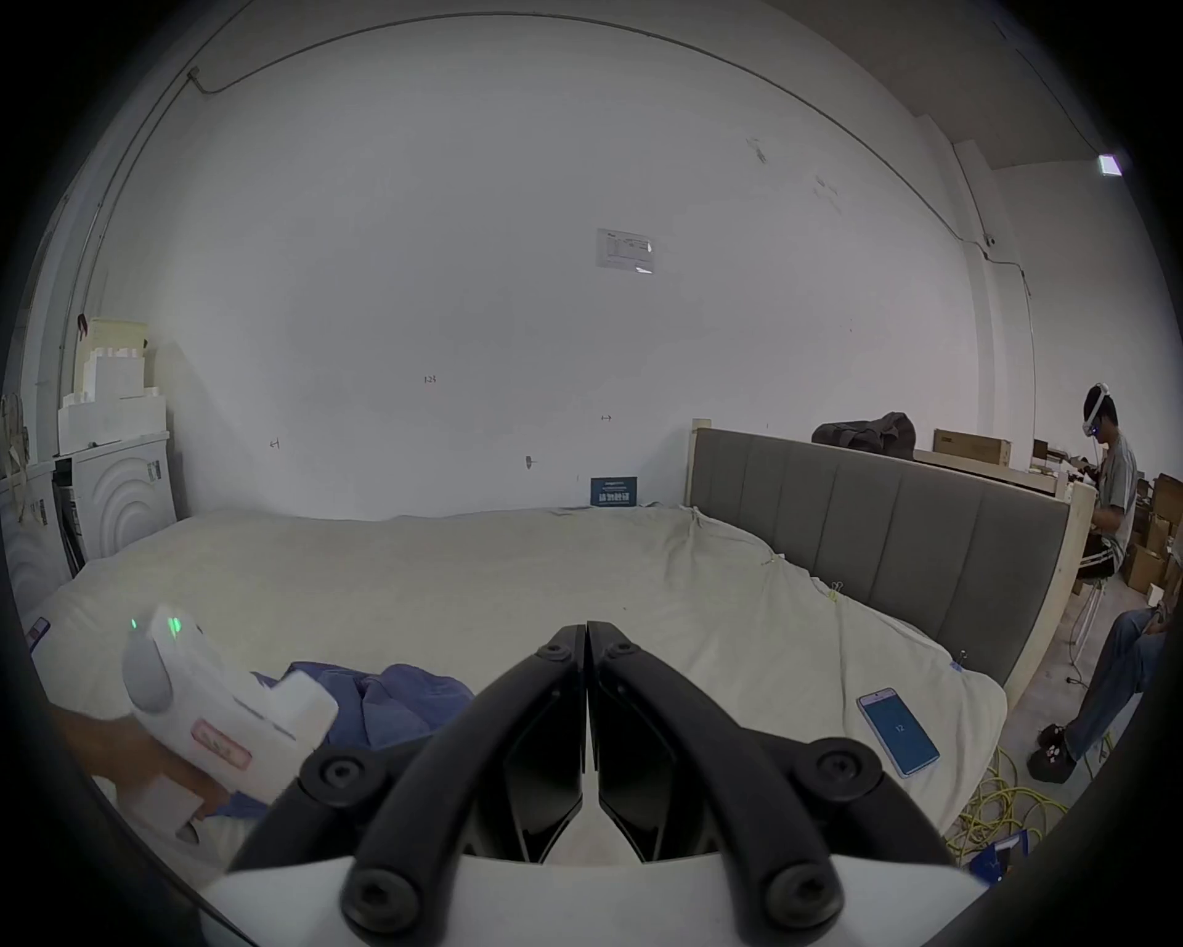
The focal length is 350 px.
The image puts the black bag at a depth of 727 millimeters.
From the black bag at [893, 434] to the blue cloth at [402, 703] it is 1198 millimeters.
